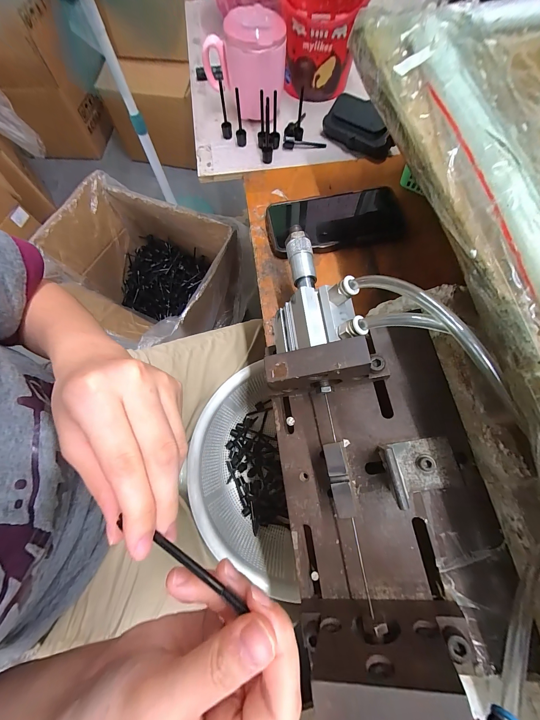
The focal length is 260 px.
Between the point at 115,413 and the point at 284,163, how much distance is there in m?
0.413

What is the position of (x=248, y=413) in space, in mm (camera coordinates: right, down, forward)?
(-45, 114, 548)

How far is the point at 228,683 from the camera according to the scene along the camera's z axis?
10.6cm

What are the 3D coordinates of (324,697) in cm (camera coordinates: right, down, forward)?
(2.7, 16.7, 12.8)

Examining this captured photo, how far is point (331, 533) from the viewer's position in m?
0.205

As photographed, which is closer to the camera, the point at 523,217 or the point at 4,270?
the point at 523,217

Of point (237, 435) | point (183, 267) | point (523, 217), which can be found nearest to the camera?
point (523, 217)

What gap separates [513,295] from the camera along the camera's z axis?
135 millimetres

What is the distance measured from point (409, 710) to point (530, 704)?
129 mm

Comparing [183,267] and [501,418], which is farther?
[183,267]

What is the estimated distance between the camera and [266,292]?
307mm

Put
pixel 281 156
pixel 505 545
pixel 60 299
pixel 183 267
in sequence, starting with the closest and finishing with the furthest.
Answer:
pixel 505 545 → pixel 60 299 → pixel 281 156 → pixel 183 267

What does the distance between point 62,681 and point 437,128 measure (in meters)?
0.419

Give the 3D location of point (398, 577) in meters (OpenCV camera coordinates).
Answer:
(0.092, 0.156, 0.185)

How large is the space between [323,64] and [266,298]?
0.357 metres

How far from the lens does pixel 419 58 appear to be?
19.5cm

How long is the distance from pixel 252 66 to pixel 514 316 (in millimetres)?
460

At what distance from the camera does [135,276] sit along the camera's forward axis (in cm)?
95.1

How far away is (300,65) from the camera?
375mm

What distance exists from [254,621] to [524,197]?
0.807 ft

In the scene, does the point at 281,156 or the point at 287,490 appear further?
the point at 281,156

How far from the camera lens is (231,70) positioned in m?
0.380

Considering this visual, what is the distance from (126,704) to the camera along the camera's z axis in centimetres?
10.6
